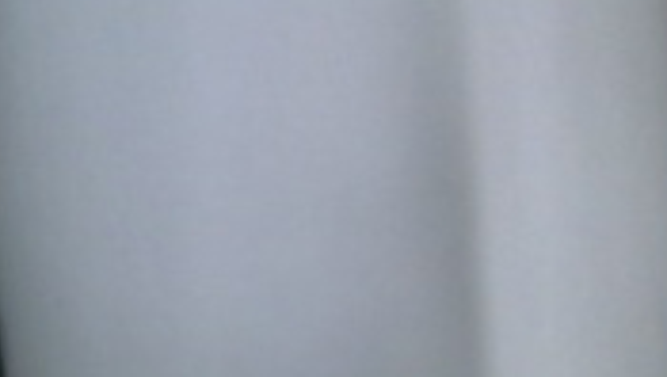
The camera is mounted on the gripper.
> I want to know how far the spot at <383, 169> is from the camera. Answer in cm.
6.6 centimeters
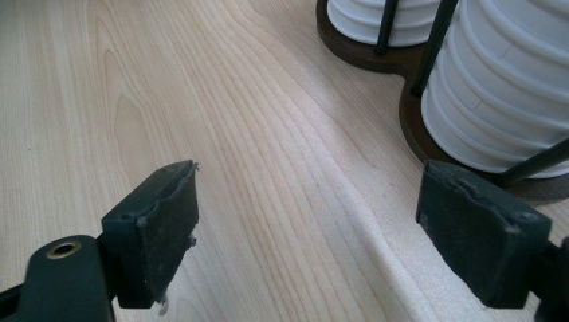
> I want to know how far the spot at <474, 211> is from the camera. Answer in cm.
6.9 centimeters
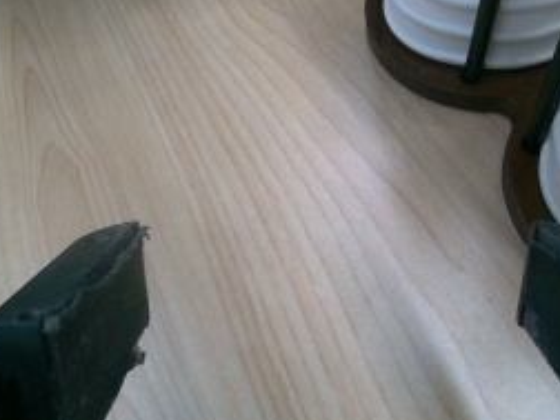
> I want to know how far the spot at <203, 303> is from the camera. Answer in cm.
18.2 centimeters
